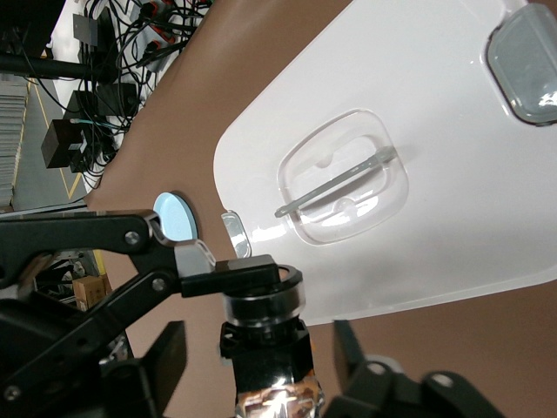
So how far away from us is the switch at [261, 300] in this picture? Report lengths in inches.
Relative to the camera, the switch at [261, 300] sits at a depth of 6.6 in.
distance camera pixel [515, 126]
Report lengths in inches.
Pixel [515, 126] sits 7.8 in from the camera.
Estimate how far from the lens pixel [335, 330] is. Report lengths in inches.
Measured from the camera, pixel [335, 330] is 5.6 in away.
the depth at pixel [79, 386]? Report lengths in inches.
From where the picture was taken, pixel [79, 386] is about 6.5 in away.
